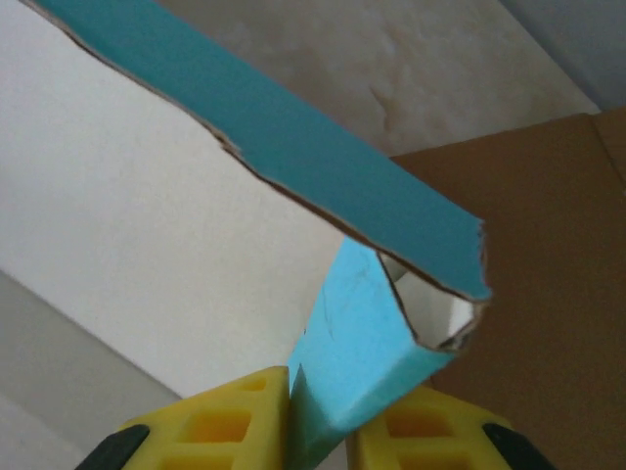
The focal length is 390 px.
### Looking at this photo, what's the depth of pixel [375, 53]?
Roughly 21.3 cm

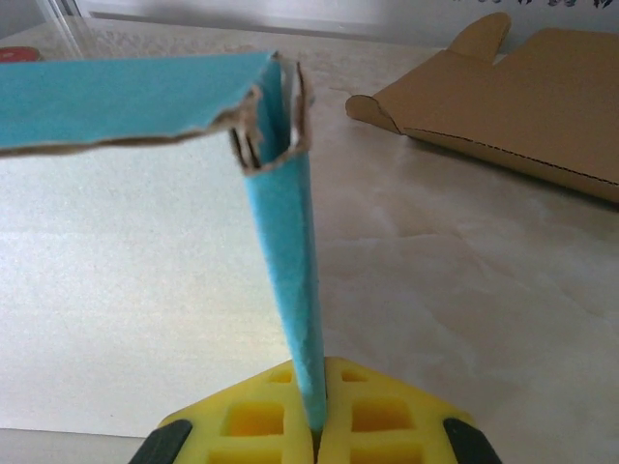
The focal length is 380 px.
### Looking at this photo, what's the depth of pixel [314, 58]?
Roughly 37.7 cm

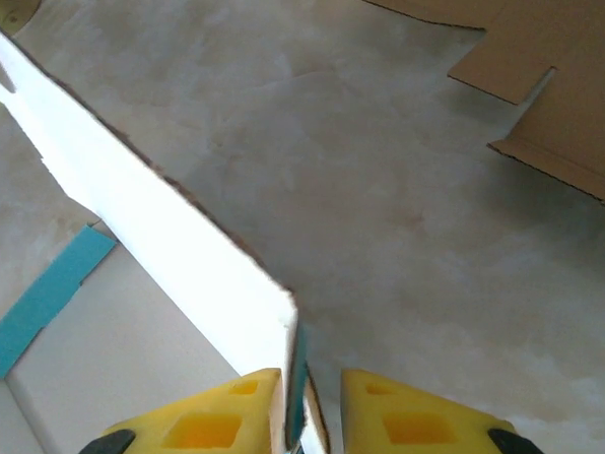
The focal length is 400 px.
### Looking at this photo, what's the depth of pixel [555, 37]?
Roughly 24.1 cm

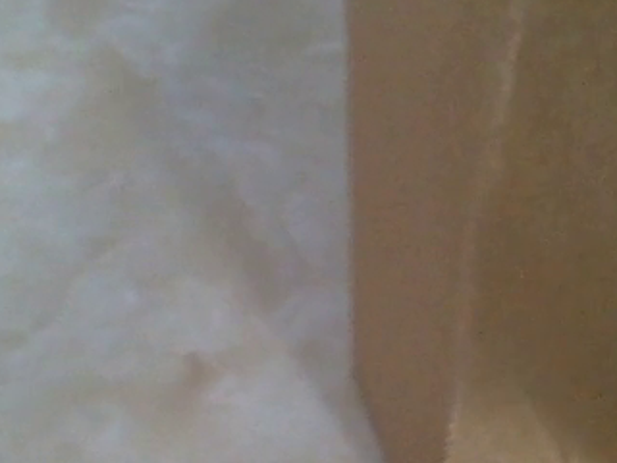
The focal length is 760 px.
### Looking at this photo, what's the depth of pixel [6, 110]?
Roughly 27.8 cm

